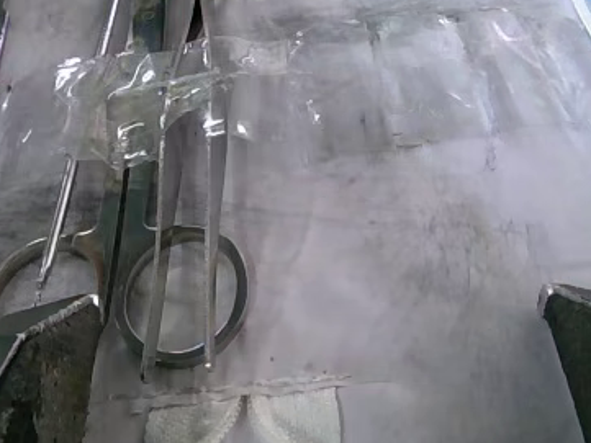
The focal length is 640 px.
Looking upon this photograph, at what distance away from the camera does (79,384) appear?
8.5 centimetres

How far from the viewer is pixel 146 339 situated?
0.338 feet

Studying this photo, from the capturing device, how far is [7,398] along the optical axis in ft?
0.208

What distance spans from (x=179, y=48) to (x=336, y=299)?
0.068 m

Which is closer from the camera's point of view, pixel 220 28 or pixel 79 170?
pixel 79 170

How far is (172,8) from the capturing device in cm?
15.0

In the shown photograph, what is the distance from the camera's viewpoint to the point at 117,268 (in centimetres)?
11.1

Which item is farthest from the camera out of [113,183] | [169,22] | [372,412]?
[169,22]

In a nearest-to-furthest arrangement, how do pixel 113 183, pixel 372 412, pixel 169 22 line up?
1. pixel 372 412
2. pixel 113 183
3. pixel 169 22

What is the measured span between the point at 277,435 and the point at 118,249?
0.044 m

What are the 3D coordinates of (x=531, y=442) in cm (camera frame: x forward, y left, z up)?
(9.1, -3.3, -3.1)

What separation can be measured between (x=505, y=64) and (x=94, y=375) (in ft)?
0.317

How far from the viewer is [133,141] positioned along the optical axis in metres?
0.124

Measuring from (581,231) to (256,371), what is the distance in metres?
0.059

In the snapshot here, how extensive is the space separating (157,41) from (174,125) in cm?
2.8

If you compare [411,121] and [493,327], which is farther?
[411,121]

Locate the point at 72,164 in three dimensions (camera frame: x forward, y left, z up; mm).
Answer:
(124, 43, 11)

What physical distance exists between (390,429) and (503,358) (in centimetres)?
2.1

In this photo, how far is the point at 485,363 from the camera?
0.098 meters

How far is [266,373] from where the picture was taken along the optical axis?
0.328 ft

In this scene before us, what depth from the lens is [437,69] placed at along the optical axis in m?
0.131

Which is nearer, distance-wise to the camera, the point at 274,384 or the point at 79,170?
the point at 274,384

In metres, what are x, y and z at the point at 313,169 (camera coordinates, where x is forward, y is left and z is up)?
(0.121, -0.003, 0.010)
